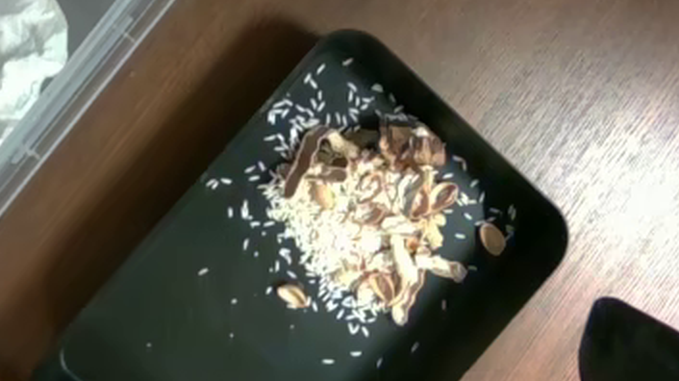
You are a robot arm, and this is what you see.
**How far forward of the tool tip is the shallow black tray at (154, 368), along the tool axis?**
0.196 m

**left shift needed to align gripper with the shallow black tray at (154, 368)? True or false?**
true

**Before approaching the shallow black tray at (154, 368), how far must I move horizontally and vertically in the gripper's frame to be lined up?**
0.075 m left, 0.227 m down

